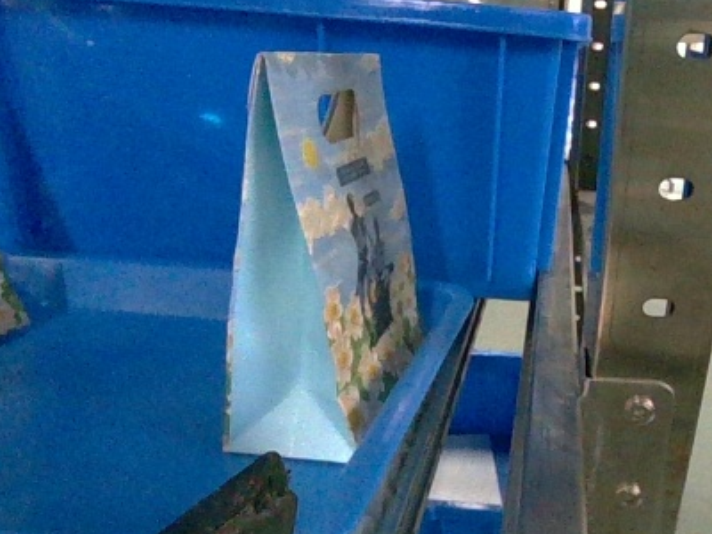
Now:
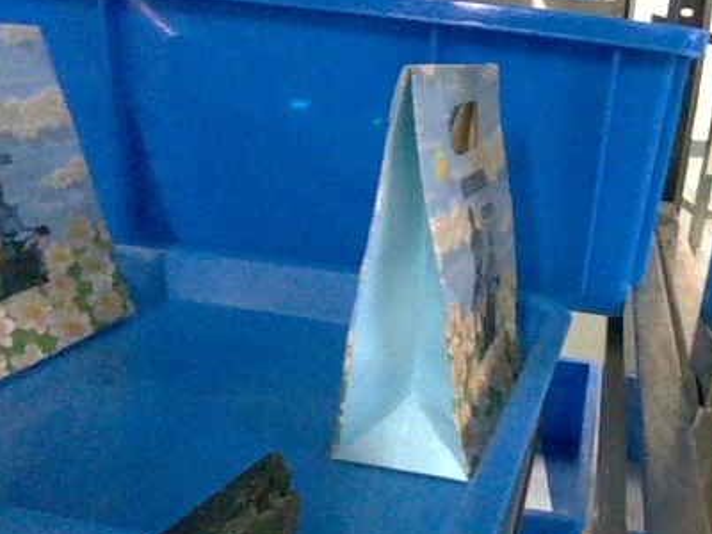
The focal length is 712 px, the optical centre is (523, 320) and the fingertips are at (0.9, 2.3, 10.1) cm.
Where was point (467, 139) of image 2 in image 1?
[351, 129]
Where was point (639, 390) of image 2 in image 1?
[533, 367]
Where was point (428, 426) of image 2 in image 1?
[317, 412]
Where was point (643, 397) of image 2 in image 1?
[536, 372]
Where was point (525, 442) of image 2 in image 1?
[409, 421]
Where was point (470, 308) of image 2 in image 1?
[354, 294]
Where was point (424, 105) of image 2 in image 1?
[284, 92]
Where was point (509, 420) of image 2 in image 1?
[395, 401]
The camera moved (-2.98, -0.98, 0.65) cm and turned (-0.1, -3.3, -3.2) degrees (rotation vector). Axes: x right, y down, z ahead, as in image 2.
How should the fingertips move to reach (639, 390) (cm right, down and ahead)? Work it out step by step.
Match in image 1: (533, 367)
Lens distortion: small
Corrected for the turn = (533, 367) rotated by (0.1, 3.3, 3.2) degrees = (571, 367)
Shift in x = 571 − 639 = -68 px
Pixels from centre = 571 − 523 = 48 px
Depth = (focal length × move right − pixels from centre × move ahead) / shift = (712 × (-2.98) − 48 × 0.65) / (-68) = (-2121.76 − 31.2) / (-68) = -2152.96 / (-68) = 31.7 cm
Right of the camera = (x − centre x) × depth / focal length = (639 − 523) × 31.7 / 712 = 5.2 cm
Down from the camera = (y − centre y) × depth / focal length = (390 − 320) × 31.7 / 712 = 3.1 cm
Offset = (right, down, depth) − fingertips = (5.2, 3.1, 31.7) − (0.9, 2.3, 10.1) = (4.3, 0.8, 21.6) cm
Is that point where the fingertips would close? no
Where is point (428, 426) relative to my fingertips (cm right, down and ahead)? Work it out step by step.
Match in image 1: (317, 412)
Lens distortion: small
Corrected for the turn = (317, 412) rotated by (0.1, 3.3, 3.2) degrees = (356, 399)
Shift in x = 356 − 428 = -72 px
Pixels from centre = 356 − 523 = -167 px
Depth = (focal length × move right − pixels from centre × move ahead) / shift = (712 × (-2.98) − (-167) × 0.65) / (-72) = (-2121.76 − (-108.55)) / (-72) = -2013.21 / (-72) = 28.0 cm
Right of the camera = (x − centre x) × depth / focal length = (428 − 523) × 28.0 / 712 = -3.7 cm
Down from the camera = (y − centre y) × depth / focal length = (426 − 320) × 28.0 / 712 = 4.2 cm
Offset = (right, down, depth) − fingertips = (-3.7, 4.2, 28.0) − (0.9, 2.3, 10.1) = (-4.6, 1.9, 17.9) cm
Is that point where the fingertips would close? no
